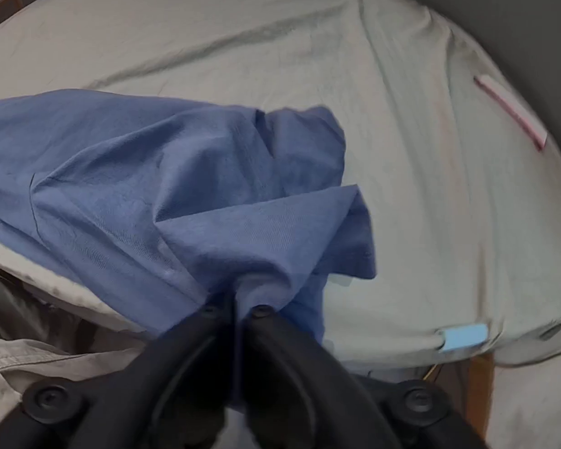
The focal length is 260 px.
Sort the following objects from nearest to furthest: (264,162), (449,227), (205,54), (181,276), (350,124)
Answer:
(181,276) < (264,162) < (449,227) < (350,124) < (205,54)

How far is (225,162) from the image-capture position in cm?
13.9

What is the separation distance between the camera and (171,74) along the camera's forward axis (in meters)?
0.24

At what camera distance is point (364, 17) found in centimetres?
44.4

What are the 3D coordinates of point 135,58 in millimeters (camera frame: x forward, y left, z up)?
(252, 186, 215)

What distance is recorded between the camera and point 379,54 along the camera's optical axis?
0.34 metres

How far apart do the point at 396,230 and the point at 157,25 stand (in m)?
0.46

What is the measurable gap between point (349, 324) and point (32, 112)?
336mm

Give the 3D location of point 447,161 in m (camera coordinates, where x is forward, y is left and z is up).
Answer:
(0.243, -0.185, 0.060)

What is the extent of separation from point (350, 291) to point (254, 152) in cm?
11.0

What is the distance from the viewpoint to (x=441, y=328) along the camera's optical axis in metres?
0.16

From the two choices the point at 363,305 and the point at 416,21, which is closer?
the point at 363,305

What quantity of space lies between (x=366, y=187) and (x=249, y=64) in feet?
0.66

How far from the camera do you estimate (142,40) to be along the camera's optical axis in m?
0.28

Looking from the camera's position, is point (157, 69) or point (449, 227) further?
point (157, 69)

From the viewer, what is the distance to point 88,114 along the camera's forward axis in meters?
0.16

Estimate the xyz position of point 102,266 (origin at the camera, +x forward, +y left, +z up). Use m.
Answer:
(0.122, 0.098, -0.028)

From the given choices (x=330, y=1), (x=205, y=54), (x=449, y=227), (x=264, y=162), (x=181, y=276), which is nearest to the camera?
(x=181, y=276)

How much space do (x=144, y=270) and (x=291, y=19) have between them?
18.30 inches

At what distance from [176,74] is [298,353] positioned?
29.5 cm

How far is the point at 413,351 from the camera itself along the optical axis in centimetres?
16.2

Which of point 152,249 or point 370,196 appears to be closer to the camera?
point 152,249

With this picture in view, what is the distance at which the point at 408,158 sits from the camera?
0.765ft
